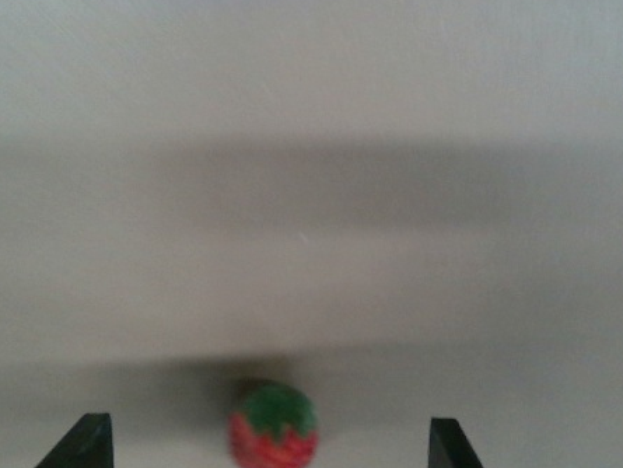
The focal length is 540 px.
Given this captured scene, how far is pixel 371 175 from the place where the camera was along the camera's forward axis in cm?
18.9

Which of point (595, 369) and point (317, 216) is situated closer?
point (317, 216)

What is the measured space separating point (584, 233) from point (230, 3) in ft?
0.501

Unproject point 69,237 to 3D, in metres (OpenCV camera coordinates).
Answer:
(-0.082, 0.001, 0.182)

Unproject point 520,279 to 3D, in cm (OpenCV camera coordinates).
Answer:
(8.0, 1.7, 20.8)

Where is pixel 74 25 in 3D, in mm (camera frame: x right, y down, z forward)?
(-73, -64, 165)

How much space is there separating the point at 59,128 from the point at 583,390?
0.224 m

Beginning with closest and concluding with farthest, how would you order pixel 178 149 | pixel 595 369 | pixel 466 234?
pixel 178 149
pixel 466 234
pixel 595 369

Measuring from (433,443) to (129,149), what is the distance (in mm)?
128

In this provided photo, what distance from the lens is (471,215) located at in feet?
0.650

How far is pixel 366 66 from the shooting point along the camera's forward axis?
17.9 centimetres

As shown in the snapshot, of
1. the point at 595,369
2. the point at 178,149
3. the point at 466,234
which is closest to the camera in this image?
the point at 178,149

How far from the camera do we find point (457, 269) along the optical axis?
0.203 meters

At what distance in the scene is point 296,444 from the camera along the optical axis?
182 millimetres

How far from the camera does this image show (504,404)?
0.730 feet

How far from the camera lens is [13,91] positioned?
0.549ft

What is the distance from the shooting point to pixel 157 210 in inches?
7.21

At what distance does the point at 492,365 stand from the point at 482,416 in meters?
0.024

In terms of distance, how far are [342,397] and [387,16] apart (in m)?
0.140

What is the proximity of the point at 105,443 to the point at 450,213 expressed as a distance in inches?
5.27

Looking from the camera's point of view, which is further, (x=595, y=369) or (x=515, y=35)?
(x=595, y=369)

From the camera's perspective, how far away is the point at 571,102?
0.628 feet

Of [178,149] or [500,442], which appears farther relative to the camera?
[500,442]
